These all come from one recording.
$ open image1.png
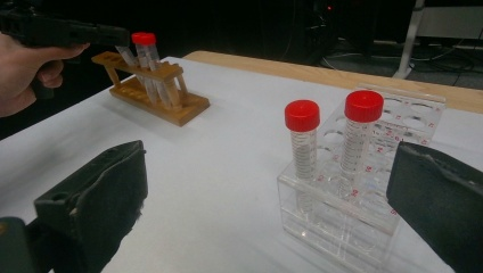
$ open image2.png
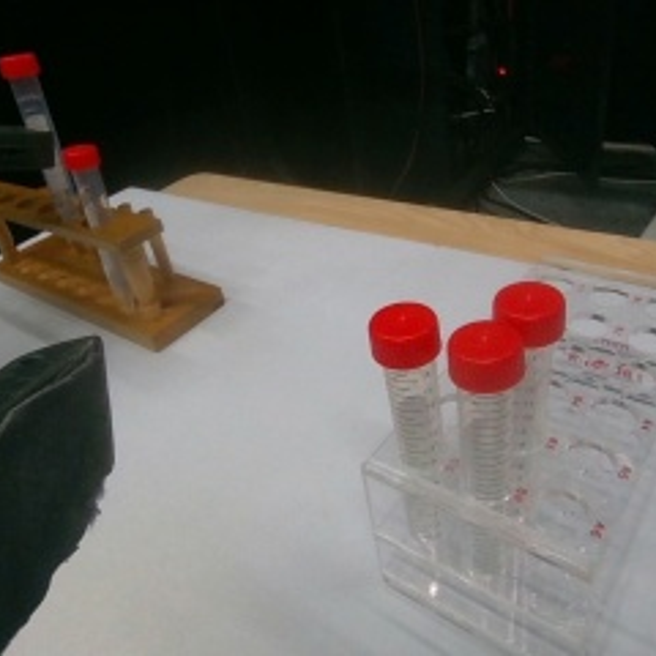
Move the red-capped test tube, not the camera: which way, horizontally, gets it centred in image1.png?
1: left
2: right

1: left

